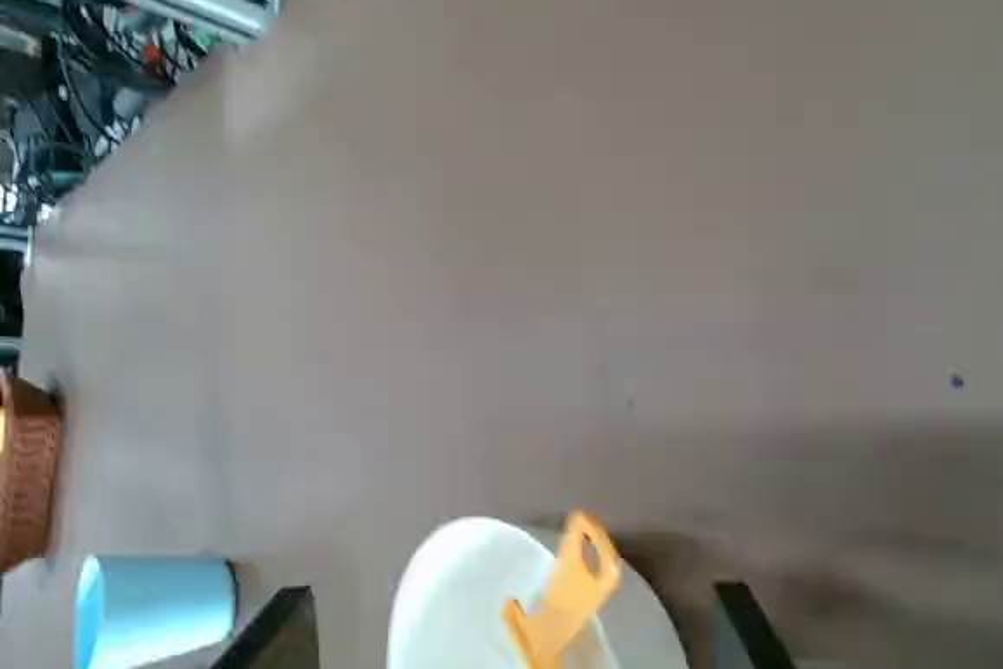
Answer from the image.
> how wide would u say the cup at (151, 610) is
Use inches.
2.7 inches
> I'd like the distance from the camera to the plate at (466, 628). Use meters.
0.245 meters
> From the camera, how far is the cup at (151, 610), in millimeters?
426 millimeters
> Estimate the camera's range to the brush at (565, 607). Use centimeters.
20.2 centimeters
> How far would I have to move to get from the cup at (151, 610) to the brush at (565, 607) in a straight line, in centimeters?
35.6 centimeters
